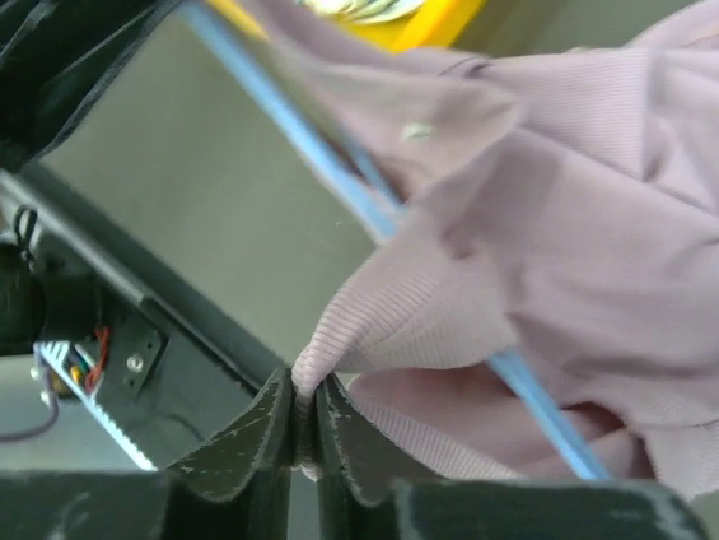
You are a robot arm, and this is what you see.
Operator: How far are the fingers' ends from the fabric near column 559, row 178?
A) 6.7 inches
B) 3.1 inches
C) 4.6 inches
D) 2.1 inches
Robot: A)
